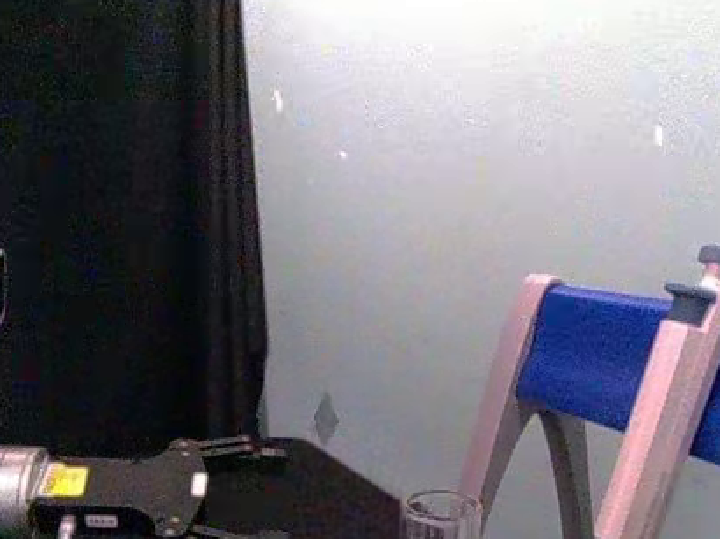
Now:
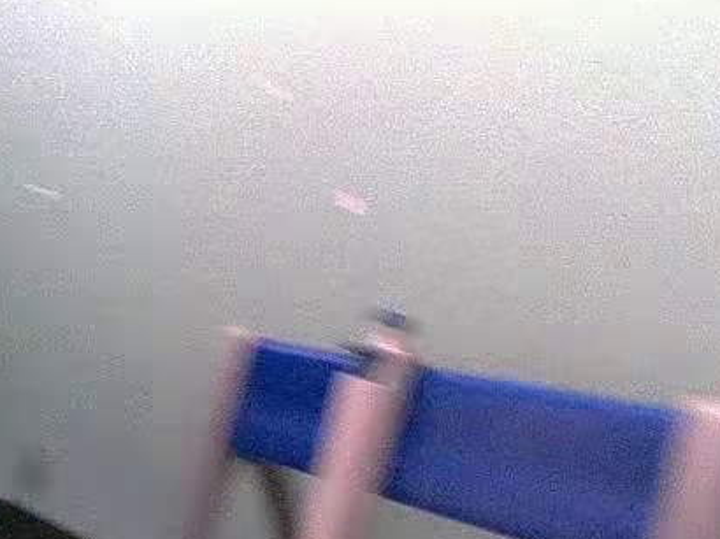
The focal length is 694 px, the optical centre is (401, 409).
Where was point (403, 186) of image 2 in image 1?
[717, 109]
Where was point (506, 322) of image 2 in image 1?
out of view
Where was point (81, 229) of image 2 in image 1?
[374, 187]
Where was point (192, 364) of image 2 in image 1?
[475, 314]
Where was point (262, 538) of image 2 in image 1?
[540, 490]
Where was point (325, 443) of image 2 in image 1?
[624, 393]
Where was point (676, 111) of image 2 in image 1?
out of view
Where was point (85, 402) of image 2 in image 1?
[374, 352]
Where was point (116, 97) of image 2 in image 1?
[408, 53]
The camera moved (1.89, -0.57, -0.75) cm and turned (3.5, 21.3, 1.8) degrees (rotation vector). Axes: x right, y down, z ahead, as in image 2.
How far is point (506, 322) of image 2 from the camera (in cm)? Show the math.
Match in image 1: out of view, so can't triangulate
Estimated depth ≈ 43.4 cm
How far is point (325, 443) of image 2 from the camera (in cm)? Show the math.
Match in image 1: (624, 393)
Lens distortion: small
Corrected for the turn = (624, 393) rotated by (-3.5, -21.3, -1.8) degrees = (359, 433)
Shift in x = 359 - 325 = 34 px
Pixels from centre = 359 - 401 = -42 px
Depth = (focal length × move right - pixels from centre × move ahead) / shift = (694 × 1.89 - (-42) × (-0.75)) / 34 = (1311.66 - 31.5) / 34 = 1280.16 / 34 = 37.7 cm
